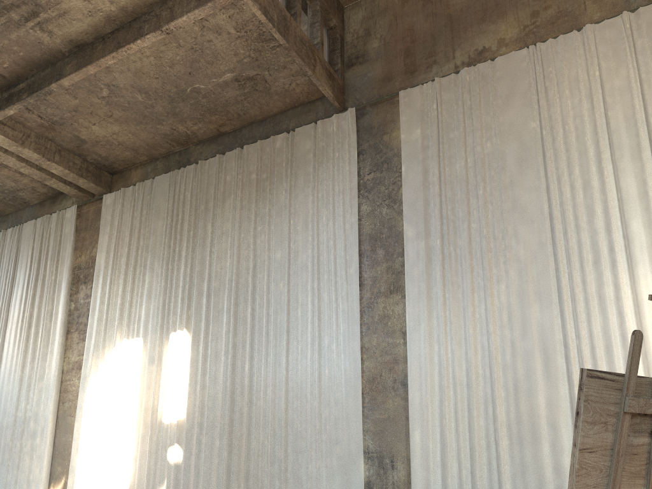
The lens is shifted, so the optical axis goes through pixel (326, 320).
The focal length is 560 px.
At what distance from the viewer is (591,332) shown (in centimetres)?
839

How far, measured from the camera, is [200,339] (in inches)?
483

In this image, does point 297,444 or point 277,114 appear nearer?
point 297,444

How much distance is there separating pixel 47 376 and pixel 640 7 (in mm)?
15064

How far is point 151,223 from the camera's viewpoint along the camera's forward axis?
1402 centimetres

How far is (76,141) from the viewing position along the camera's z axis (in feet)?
46.1

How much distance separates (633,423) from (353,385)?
27.7 feet

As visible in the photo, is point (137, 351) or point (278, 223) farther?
point (137, 351)

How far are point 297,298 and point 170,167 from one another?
19.2ft

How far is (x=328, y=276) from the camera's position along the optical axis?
10982 millimetres

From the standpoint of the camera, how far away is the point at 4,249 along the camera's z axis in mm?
17111

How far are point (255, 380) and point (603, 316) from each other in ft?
21.0

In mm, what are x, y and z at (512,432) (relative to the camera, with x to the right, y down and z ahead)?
(2870, 1724, 8623)

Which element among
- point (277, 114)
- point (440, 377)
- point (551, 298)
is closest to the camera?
point (551, 298)

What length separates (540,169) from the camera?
9.37 meters

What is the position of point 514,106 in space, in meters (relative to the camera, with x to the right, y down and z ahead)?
(3.33, -3.79, 9.91)

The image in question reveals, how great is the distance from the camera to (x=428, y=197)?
10.4 meters

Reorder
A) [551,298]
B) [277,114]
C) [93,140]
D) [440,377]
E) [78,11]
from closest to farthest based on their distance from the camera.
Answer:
[551,298] → [440,377] → [78,11] → [277,114] → [93,140]

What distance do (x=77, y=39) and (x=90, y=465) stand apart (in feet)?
29.9

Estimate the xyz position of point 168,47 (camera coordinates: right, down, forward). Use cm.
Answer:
(-309, -535, 1097)

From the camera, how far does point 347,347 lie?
1039 cm

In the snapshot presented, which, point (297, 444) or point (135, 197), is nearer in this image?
point (297, 444)

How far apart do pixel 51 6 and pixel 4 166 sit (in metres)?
6.56
